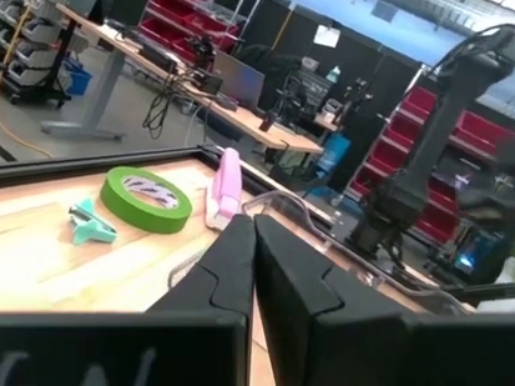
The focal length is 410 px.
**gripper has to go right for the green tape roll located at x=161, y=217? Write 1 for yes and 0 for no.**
0

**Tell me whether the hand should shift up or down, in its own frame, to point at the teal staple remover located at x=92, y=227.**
down

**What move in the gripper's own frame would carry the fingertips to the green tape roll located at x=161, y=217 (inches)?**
3.2 inches left, 6.8 inches down, 13.5 inches forward

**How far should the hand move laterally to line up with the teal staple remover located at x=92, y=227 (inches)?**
5.5 inches left

